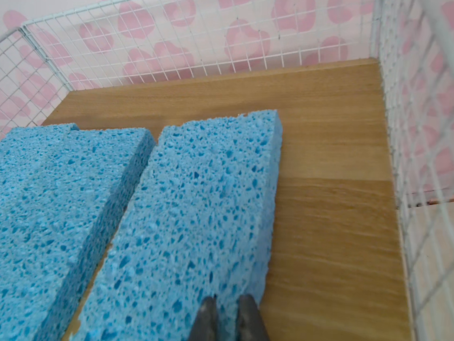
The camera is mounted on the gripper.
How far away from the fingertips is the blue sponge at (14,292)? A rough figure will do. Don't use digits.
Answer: One hundred nine millimetres.
